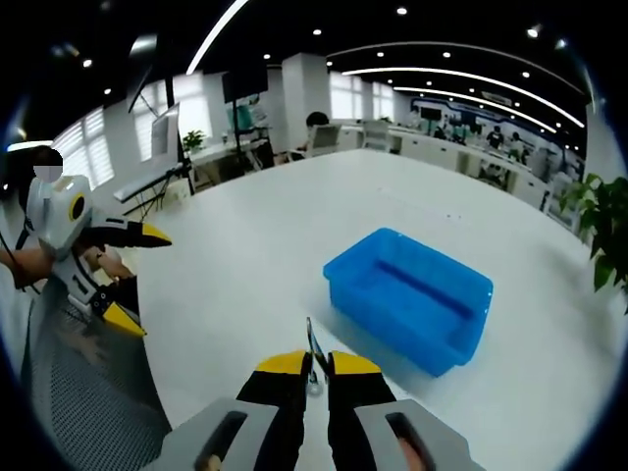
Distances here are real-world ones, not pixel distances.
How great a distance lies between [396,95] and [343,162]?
6479 millimetres

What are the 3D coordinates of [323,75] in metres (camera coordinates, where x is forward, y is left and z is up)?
(3.227, -0.141, 3.699)

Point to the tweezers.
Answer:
(312,344)

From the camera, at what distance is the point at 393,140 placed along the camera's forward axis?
2.517 metres

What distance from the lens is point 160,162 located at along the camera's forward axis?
618 mm

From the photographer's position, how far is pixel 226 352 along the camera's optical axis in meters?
0.186

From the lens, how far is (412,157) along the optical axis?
2.283 meters

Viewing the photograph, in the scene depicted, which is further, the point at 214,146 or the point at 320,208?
the point at 214,146

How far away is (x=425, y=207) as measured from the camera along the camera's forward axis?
1.445 feet

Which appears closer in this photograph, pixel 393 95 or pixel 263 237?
pixel 263 237

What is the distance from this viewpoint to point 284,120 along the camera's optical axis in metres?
4.160

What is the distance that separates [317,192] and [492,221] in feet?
1.551

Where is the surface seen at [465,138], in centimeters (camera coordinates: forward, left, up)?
(360.2, -369.0, 276.0)

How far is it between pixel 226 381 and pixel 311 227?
0.958 feet

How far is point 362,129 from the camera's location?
2661 mm

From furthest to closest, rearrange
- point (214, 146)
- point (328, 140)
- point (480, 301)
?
point (214, 146) → point (328, 140) → point (480, 301)

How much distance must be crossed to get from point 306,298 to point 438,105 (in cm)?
652.7

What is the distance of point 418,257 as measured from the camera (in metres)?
0.242
